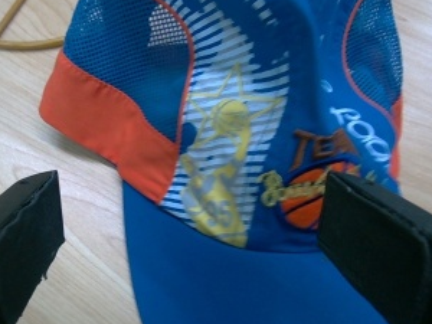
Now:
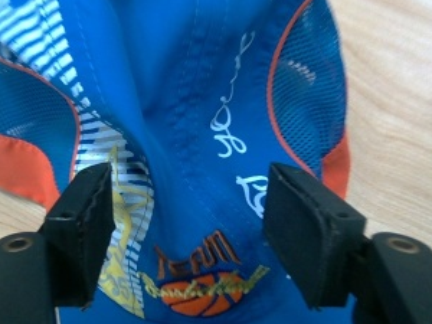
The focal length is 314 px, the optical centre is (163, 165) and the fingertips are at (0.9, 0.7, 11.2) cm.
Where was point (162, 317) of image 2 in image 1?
[267, 238]
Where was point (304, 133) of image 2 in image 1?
[372, 86]
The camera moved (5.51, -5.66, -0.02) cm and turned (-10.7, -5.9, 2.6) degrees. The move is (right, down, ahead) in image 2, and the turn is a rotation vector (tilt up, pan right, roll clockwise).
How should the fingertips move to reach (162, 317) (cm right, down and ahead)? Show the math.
Match in image 1: (267, 238)
Lens distortion: small
Without the rotation = (267, 238) rotated by (10.7, 5.9, -2.6) degrees = (303, 174)
Parallax in y = 174 - 317 = -143 px
Pixels from centre = 174 - 165 = 9 px
Depth = (focal length * move down - pixels from centre * move ahead) / parallax = (314 * (-5.66) - 9 * (-0.02)) / (-143) = (-1777.24 - (-0.18)) / (-143) = -1777.06 / (-143) = 12.4 cm
Right of the camera = (x - centre x) * depth / focal length = (162 - 163) * 12.4 / 314 = 0.0 cm
Down from the camera = (y - centre y) * depth / focal length = (317 - 165) * 12.4 / 314 = 6.0 cm
Offset = (right, down, depth) - fingertips = (0.0, 6.0, 12.4) - (0.9, 0.7, 11.2) = (-0.9, 5.3, 1.2) cm
Between the fingers? no
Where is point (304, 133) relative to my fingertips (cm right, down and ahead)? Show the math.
Match in image 1: (372, 86)
Lens distortion: small
Without the rotation = (372, 86) rotated by (10.7, 5.9, -2.6) degrees = (435, -2)
Parallax in y = -2 - 133 = -135 px
Pixels from centre = -2 - 165 = -167 px
Depth = (focal length * move down - pixels from centre * move ahead) / parallax = (314 * (-5.66) - (-167) * (-0.02)) / (-135) = (-1777.24 - 3.34) / (-135) = -1780.58 / (-135) = 13.2 cm
Right of the camera = (x - centre x) * depth / focal length = (304 - 163) * 13.2 / 314 = 5.9 cm
Down from the camera = (y - centre y) * depth / focal length = (133 - 165) * 13.2 / 314 = -1.3 cm
Offset = (right, down, depth) - fingertips = (5.9, -1.3, 13.2) - (0.9, 0.7, 11.2) = (5.0, -2.0, 2.0) cm
Between the fingers? no
